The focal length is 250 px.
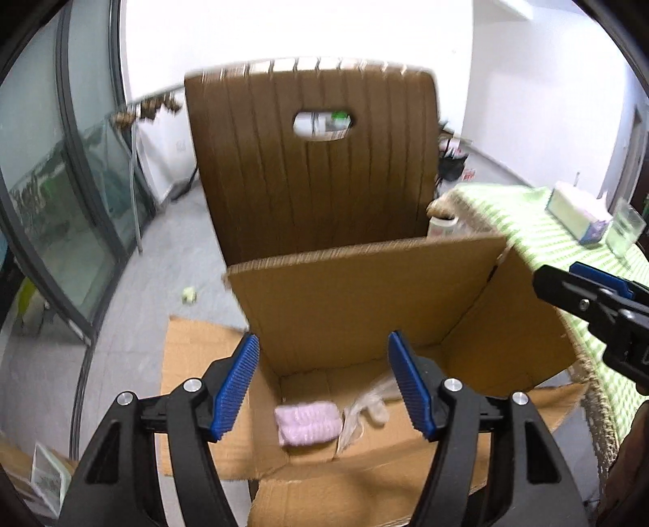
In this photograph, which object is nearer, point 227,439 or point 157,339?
point 227,439

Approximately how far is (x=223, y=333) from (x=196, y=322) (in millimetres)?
29

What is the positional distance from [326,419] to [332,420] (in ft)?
0.037

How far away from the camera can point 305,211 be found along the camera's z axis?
378 millimetres

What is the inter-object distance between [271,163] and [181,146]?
7.053 ft

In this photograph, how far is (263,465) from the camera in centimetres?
17.4

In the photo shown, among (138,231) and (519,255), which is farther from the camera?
(138,231)

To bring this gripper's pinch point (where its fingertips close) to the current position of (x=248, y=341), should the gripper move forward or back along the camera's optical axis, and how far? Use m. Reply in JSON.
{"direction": "back", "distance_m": 0.023}

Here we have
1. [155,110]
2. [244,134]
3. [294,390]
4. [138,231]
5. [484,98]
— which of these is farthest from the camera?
[484,98]

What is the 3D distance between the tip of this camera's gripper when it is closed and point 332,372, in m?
0.281

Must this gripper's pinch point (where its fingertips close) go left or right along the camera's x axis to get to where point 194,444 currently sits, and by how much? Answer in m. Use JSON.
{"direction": "left", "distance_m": 0.033}

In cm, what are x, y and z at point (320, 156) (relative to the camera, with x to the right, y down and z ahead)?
(-0.3, -17.2, 33.8)

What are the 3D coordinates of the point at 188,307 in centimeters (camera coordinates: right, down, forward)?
(-64.8, 16.4, 107.5)

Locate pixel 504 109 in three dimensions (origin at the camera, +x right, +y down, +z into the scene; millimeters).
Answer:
(2410, -2168, 2062)

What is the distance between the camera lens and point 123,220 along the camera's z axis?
1351 millimetres

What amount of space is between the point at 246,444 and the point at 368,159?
0.392 metres

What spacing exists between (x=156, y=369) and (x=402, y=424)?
98.6 centimetres

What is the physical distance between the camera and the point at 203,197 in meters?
1.871

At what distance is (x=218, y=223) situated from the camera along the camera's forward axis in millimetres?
337

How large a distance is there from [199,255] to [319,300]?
132.8 cm

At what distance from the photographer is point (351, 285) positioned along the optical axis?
228 millimetres

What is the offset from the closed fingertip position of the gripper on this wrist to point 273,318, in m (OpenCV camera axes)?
(-0.047, 0.009, 0.111)

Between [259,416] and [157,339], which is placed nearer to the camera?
[259,416]

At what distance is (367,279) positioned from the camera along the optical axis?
0.743 feet

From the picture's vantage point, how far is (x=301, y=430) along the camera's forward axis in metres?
0.271

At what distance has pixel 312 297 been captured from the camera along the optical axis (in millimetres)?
230

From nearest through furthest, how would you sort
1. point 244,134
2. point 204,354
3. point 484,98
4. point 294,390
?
point 204,354 → point 244,134 → point 294,390 → point 484,98
